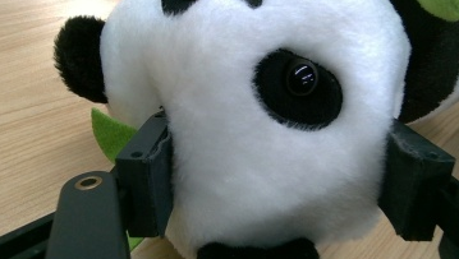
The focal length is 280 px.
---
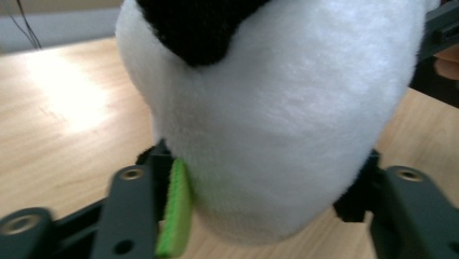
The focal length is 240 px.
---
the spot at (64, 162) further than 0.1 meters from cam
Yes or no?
yes

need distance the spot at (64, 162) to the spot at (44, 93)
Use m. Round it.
0.12 meters

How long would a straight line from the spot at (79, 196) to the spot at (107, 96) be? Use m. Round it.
0.14 meters

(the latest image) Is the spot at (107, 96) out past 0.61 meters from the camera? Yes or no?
no

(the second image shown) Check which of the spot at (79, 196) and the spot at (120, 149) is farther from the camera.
the spot at (120, 149)

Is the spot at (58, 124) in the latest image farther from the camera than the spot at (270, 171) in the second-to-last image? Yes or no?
yes

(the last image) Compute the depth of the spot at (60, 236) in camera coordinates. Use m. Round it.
0.06 meters

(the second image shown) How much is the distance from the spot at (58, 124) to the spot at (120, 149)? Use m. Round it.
0.07 meters

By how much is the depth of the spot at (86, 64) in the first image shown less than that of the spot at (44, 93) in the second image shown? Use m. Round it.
0.16 meters

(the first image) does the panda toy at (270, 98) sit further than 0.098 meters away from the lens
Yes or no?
no

